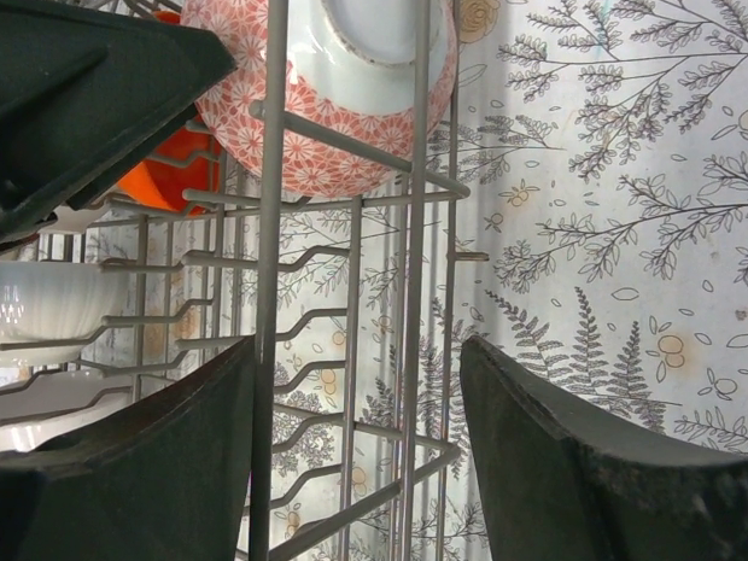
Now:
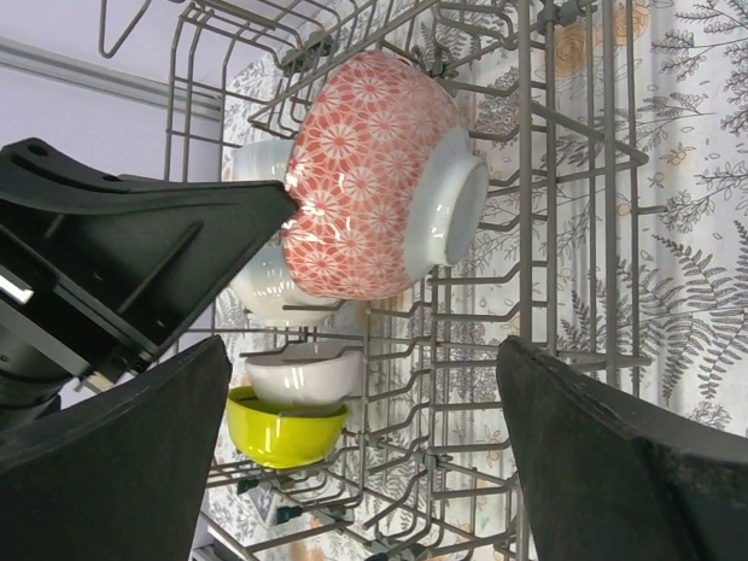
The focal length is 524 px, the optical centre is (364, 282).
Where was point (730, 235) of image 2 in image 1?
[570, 304]
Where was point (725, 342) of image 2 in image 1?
hidden
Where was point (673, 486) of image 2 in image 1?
on the gripper
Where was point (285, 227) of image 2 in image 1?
moved
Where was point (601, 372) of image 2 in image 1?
[416, 449]
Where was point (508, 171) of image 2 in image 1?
hidden
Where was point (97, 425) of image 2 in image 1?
on the gripper
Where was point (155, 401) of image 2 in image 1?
on the gripper
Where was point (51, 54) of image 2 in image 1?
out of view
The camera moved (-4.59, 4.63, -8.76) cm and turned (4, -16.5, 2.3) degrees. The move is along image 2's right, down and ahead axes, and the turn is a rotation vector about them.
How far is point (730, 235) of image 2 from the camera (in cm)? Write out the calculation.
Same point in image 1: (570, 304)
Lens distortion: small
With the camera's turn undone = (570, 304) rotated by (-4, 16.5, -2.3) degrees = (776, 335)
Shift in y = 335 − 235 = 100 px
Pixels from centre = 335 − 282 = 53 px
Depth = (focal length × move down − pixels from centre × move ahead) / shift = (524 × 4.63 − 53 × (-8.76)) / 100 = (2426.12 − (-464.28)) / 100 = 2890.4 / 100 = 28.9 cm
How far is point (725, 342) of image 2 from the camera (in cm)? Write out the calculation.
Same point in image 1: hidden, so can't triangulate
Depth ≈ 28.7 cm
